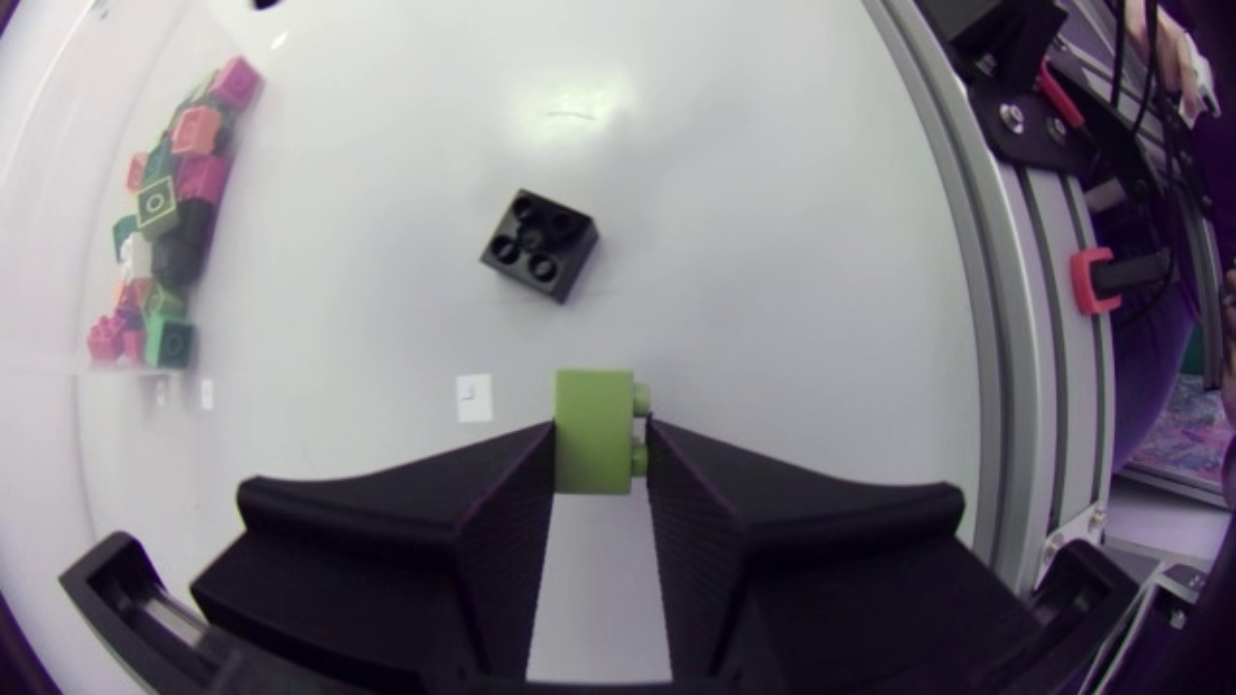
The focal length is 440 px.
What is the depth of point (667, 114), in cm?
17.5
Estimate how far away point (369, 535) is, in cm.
3.5
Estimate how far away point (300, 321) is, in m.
0.184
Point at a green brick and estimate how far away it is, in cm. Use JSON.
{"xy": [593, 417], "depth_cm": 10.5}
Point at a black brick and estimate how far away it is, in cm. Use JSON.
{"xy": [537, 246], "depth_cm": 15.3}
